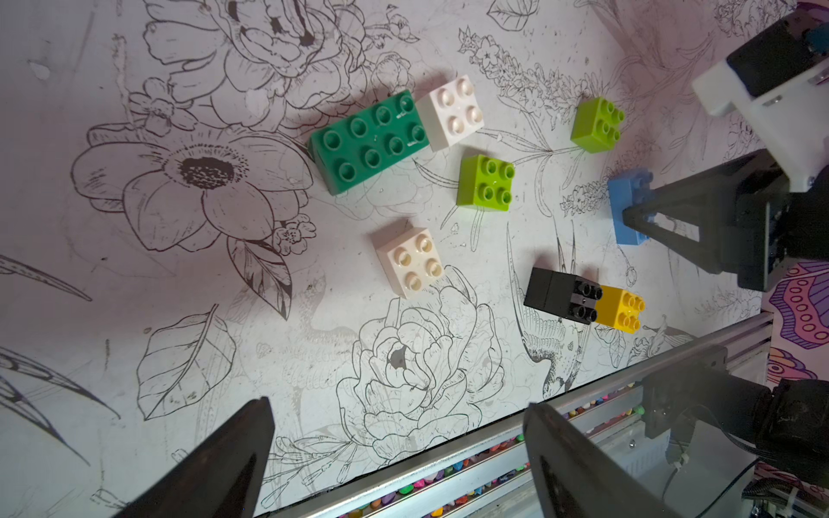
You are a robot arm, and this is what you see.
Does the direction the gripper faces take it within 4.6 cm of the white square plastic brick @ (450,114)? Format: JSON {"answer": false}
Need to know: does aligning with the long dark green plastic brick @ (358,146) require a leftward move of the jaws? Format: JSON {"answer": true}
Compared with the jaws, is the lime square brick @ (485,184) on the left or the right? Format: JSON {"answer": "right"}
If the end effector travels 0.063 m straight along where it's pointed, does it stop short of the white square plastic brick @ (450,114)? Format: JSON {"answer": true}
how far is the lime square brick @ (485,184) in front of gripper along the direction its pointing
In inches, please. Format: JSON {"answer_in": 5.2}
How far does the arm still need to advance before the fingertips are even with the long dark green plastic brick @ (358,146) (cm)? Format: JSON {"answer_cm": 10.3}
